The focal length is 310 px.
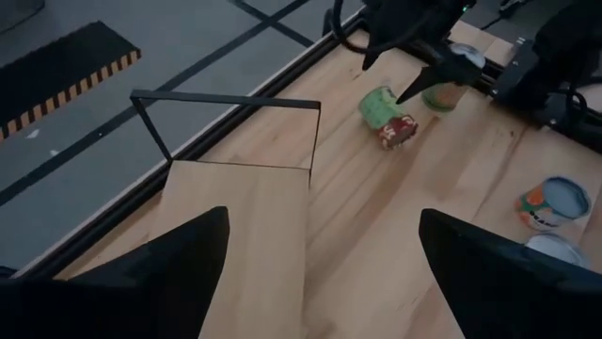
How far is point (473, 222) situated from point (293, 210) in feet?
0.906

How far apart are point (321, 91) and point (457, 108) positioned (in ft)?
0.852

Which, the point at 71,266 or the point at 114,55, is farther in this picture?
the point at 114,55

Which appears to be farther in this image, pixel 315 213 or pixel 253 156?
pixel 253 156

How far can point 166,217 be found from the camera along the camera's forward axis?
395 mm

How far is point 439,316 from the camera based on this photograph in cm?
38.9

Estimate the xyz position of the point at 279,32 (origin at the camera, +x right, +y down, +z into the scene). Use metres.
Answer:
(-0.154, -0.929, 2.016)

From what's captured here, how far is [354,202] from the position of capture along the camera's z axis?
1.526 feet

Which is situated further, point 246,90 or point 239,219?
point 246,90

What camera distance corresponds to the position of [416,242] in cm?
43.7

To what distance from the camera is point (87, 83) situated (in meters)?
1.698

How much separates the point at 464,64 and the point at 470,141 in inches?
8.53

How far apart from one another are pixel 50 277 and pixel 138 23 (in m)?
2.095

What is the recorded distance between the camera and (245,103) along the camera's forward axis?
1.051ft

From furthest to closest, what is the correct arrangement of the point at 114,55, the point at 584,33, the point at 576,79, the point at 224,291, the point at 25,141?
1. the point at 114,55
2. the point at 25,141
3. the point at 576,79
4. the point at 584,33
5. the point at 224,291

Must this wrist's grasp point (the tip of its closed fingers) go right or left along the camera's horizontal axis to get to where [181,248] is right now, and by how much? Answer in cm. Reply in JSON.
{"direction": "left", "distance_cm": 3.9}

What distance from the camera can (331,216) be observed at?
453mm

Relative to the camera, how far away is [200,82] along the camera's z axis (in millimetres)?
1749

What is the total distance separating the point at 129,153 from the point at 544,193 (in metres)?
1.602

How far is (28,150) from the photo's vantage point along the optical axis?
1472 millimetres

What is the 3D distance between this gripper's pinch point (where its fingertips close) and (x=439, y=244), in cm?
3.6

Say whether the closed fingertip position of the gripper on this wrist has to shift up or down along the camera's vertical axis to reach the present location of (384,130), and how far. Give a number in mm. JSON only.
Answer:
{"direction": "up", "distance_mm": 87}

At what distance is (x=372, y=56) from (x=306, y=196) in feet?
0.747

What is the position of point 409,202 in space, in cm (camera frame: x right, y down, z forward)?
(16.4, 4.7, 46.9)

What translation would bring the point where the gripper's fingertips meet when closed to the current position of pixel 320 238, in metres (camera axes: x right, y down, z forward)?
(0.014, 0.075, 0.324)

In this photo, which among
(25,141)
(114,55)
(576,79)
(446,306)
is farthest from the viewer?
(114,55)

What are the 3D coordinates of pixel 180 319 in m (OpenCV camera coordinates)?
(-0.029, 0.035, 0.072)
